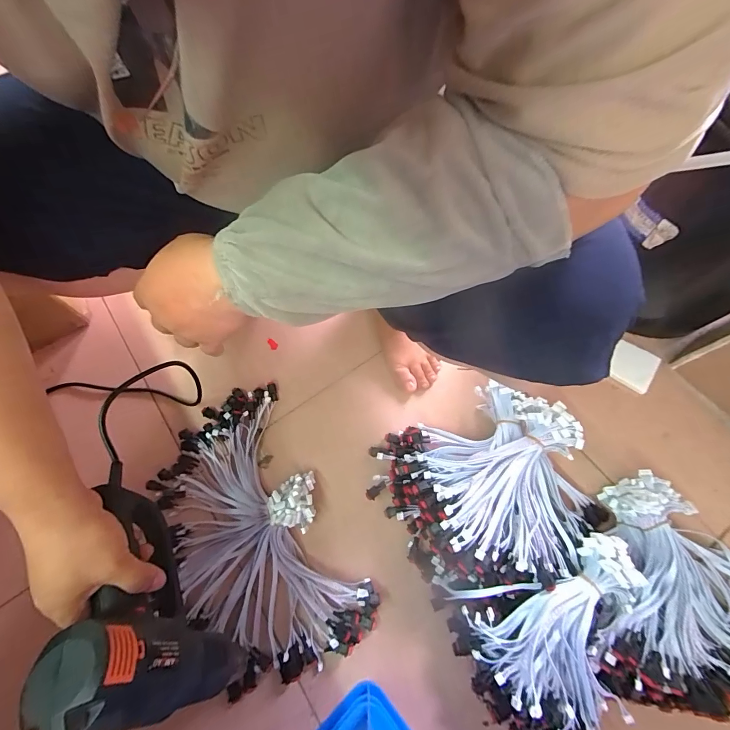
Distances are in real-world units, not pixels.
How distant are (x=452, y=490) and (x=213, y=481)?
345mm

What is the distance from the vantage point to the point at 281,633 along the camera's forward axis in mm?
470

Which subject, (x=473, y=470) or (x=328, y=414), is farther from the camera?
(x=328, y=414)

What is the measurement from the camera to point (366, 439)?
57.3 cm

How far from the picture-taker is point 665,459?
1.830 feet

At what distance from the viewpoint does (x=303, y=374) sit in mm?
607

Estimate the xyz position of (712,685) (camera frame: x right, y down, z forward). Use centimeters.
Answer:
(35.5, 32.9, 39.0)

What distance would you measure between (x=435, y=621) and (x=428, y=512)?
14.5 cm

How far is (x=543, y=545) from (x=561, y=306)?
1.081 feet

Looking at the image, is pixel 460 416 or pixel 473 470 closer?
pixel 473 470

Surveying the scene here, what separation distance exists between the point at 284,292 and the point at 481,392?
42.2 centimetres

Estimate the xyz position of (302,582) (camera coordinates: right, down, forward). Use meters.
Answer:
(-0.085, 0.290, 0.487)

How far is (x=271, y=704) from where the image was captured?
17.69 inches

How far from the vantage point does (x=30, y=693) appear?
0.827 ft

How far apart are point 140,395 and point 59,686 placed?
41.3cm

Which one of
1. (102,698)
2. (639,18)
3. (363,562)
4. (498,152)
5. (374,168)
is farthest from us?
(363,562)

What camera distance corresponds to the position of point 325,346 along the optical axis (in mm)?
618

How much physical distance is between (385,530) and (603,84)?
20.37 inches

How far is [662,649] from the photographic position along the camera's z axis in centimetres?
41.9

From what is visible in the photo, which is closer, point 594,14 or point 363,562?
point 594,14

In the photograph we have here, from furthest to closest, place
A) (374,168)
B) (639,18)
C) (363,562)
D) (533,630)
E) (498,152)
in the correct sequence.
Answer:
(363,562), (533,630), (374,168), (498,152), (639,18)

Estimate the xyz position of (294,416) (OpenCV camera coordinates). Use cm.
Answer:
(-11.7, 8.4, 58.9)

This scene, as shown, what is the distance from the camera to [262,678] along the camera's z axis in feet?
1.49
